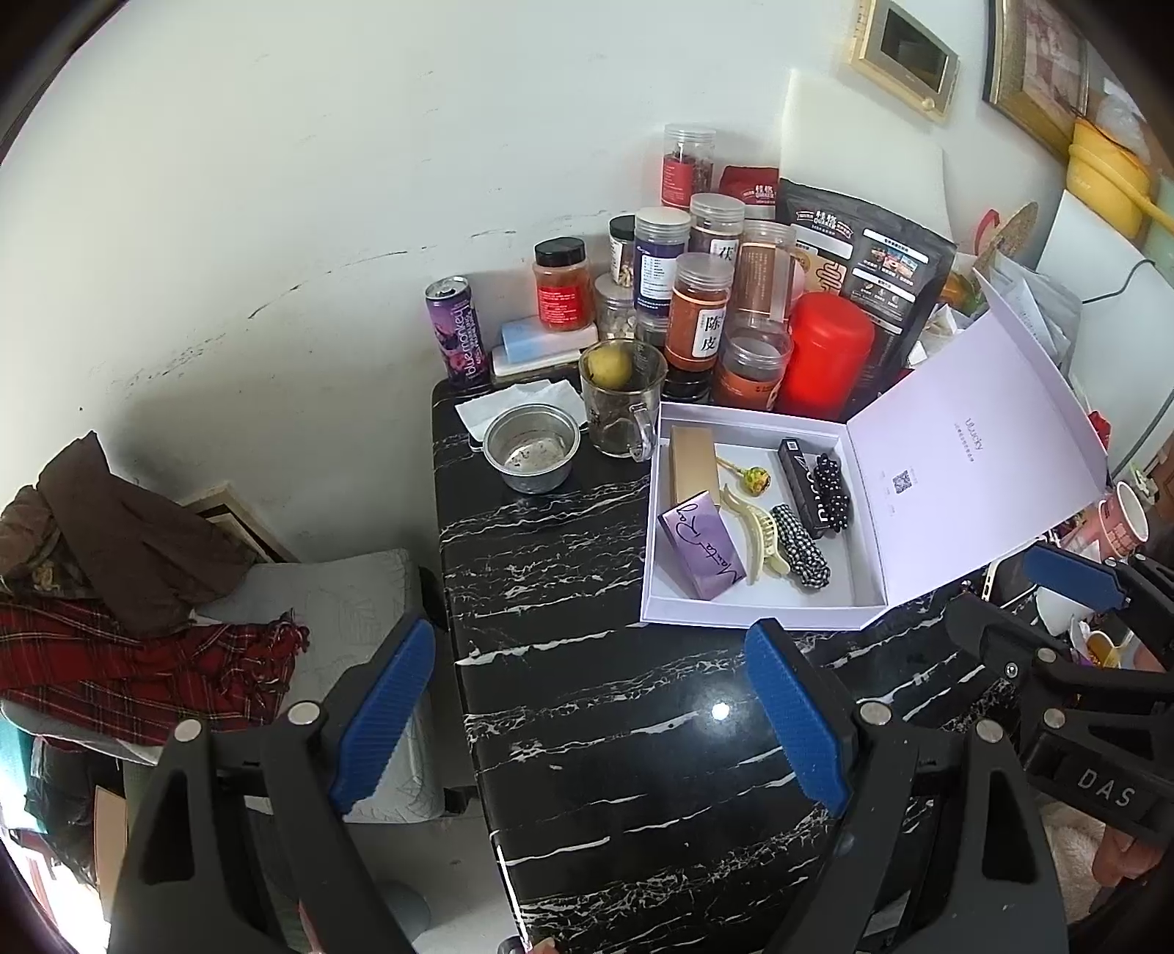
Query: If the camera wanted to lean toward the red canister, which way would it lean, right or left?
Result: right
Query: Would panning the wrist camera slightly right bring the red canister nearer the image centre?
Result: yes
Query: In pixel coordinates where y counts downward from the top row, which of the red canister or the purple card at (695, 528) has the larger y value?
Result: the purple card
